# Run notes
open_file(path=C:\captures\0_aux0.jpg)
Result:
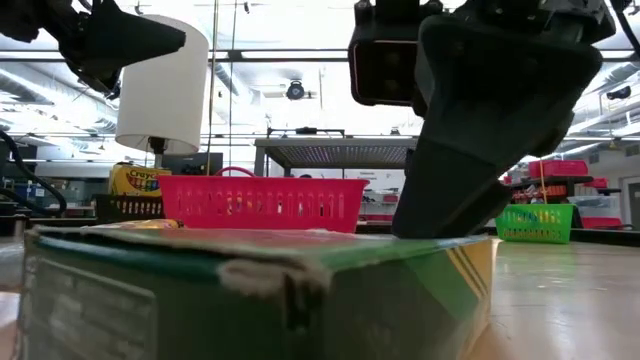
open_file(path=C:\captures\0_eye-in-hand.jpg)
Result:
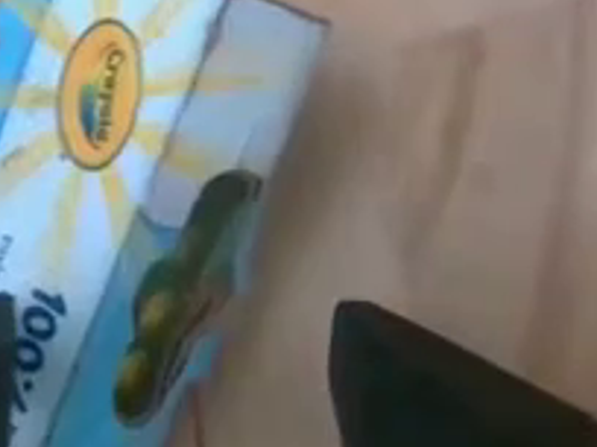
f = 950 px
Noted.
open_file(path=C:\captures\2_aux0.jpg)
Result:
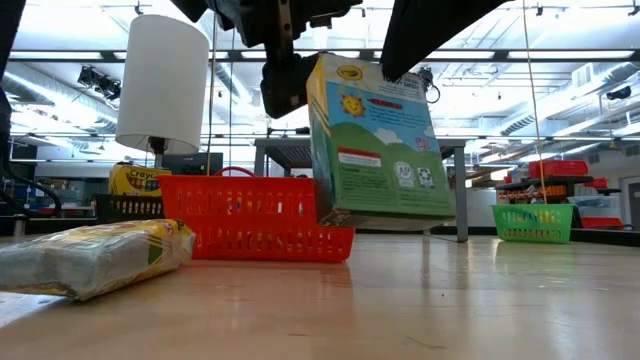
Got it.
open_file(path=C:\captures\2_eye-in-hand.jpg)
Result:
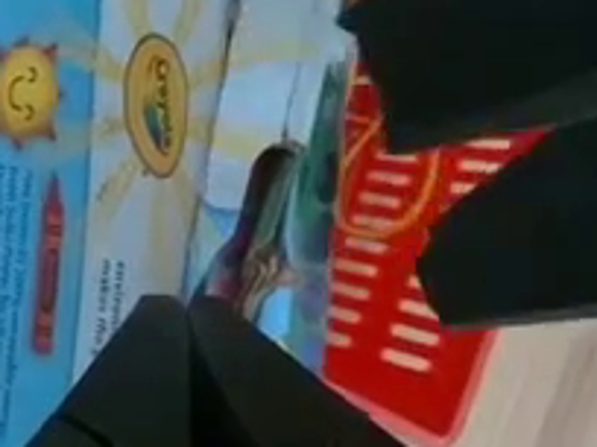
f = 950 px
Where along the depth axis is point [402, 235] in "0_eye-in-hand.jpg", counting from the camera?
11.9 centimetres
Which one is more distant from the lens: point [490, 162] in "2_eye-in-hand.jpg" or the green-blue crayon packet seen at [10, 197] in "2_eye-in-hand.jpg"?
point [490, 162] in "2_eye-in-hand.jpg"
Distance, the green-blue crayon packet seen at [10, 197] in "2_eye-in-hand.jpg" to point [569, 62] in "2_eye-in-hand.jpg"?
7.7 centimetres
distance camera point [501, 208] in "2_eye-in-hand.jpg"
13.5 centimetres
